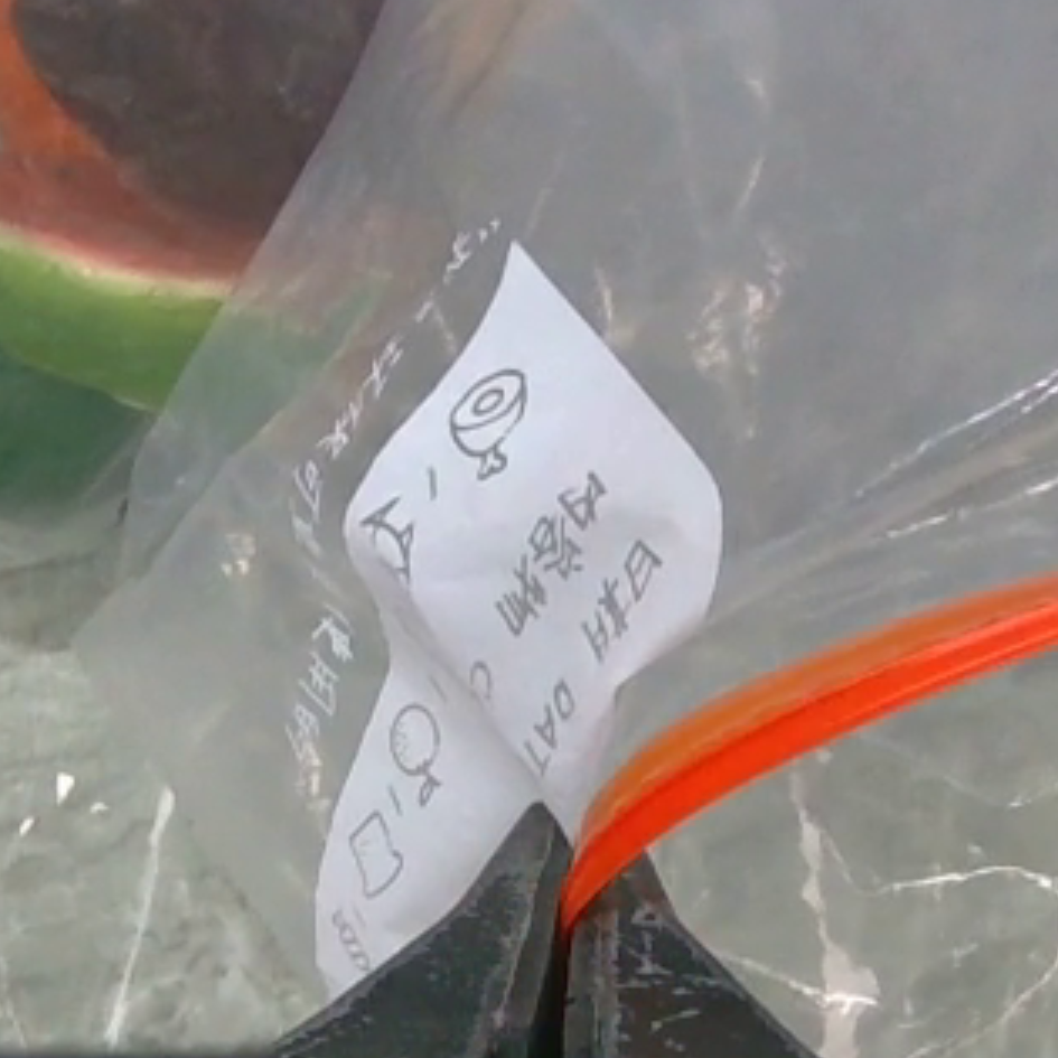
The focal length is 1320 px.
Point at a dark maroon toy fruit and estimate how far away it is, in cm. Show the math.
Pixel: (196, 1)
Opposite edges: (21, 47), (361, 47)
Apparent size = 361 - 21 = 340 px
True size ≈ 6.9 cm
Depth = focal length · true size / apparent size = 1320 · 6.9 / 340 = 26.8 cm
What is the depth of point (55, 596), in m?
0.339
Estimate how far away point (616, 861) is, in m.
0.120
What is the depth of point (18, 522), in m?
0.322
